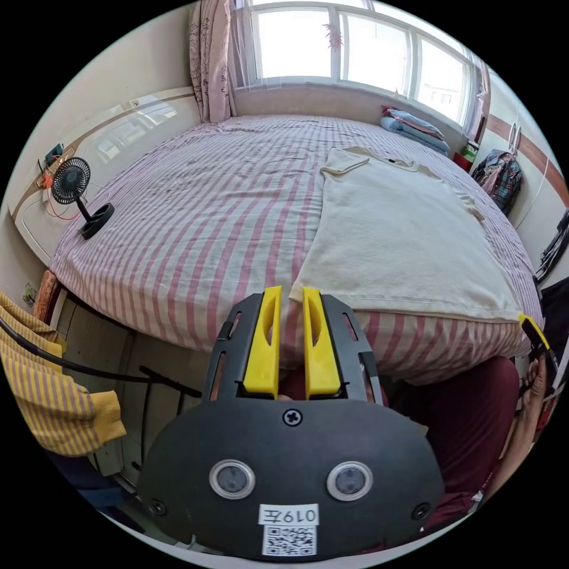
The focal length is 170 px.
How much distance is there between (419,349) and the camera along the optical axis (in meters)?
0.25

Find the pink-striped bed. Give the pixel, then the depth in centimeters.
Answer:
[207,224], 37.4 centimeters

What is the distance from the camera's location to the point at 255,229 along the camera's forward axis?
0.36 meters

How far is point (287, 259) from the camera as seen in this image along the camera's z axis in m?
0.32

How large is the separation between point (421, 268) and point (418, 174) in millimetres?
697

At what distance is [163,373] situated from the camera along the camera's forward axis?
0.93m

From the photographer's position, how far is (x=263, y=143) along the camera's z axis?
29.11 inches

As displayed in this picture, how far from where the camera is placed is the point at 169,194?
1.667 feet

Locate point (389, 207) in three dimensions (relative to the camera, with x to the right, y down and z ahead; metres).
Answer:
(0.288, -0.225, 0.386)

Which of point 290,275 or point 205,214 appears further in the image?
point 205,214

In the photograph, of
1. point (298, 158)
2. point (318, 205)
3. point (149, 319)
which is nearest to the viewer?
point (149, 319)

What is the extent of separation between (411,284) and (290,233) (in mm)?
267

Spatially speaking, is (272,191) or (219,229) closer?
(219,229)

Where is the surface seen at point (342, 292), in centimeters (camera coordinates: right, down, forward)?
(9.5, 0.8, 27.2)

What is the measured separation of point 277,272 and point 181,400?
1.10m

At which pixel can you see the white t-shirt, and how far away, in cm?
(402,236), 32.9 cm

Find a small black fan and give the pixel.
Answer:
[73, 191]

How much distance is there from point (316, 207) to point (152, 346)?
146.4 centimetres

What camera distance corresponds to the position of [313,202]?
0.41 meters

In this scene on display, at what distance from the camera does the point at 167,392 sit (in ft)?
2.65
